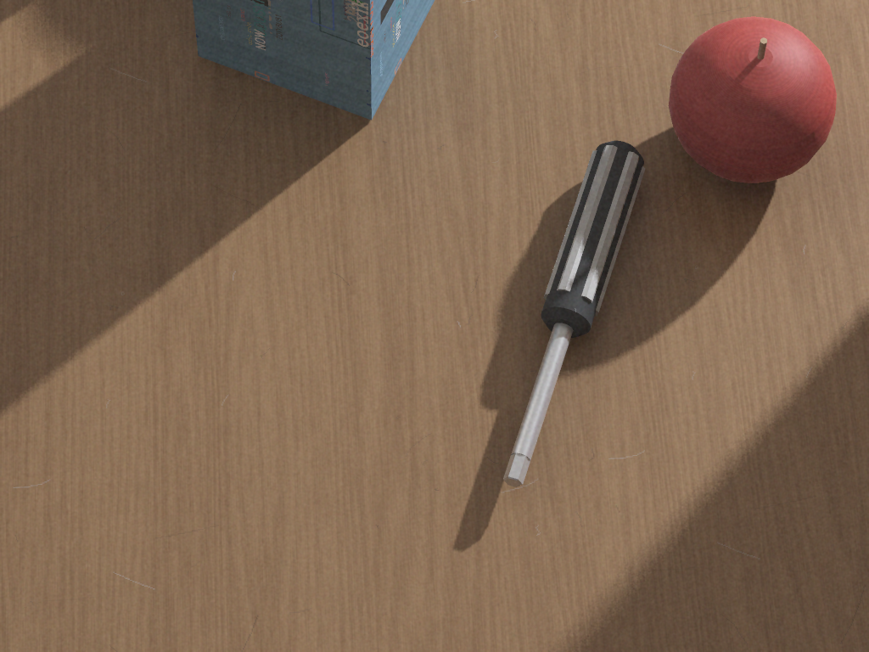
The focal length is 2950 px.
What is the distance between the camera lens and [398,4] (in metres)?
1.084

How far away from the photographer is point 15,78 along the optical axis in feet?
3.668

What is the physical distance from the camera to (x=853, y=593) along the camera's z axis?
1019 mm

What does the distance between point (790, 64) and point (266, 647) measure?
0.920ft

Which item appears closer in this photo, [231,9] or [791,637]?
[791,637]

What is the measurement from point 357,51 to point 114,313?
0.130 meters

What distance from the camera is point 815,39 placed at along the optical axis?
1.131 meters

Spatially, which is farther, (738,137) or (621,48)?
(621,48)

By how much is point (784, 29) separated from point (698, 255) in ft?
0.289

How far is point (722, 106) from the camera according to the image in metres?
1.057

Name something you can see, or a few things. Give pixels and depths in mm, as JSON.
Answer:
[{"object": "screwdriver", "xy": [580, 278], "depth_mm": 1056}]

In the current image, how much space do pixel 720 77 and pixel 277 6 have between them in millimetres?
162

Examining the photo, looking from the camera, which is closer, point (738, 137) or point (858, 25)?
point (738, 137)

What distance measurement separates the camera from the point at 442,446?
1.044m

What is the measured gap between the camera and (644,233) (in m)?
1.088

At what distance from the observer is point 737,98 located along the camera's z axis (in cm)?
105.5

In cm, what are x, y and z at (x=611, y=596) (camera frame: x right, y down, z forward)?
(6.1, 9.3, 101.7)

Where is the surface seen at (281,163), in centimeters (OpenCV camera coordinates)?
(-5.7, -6.1, 110.1)
